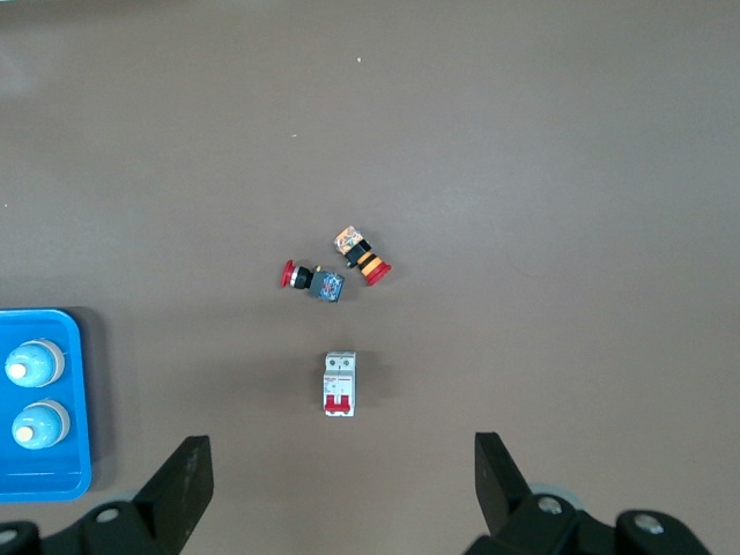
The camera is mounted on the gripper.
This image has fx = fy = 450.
**Question:** I need the distance from the fingertips to the white breaker near (340,363). Roughly is fine.
**Answer:** approx. 40 cm

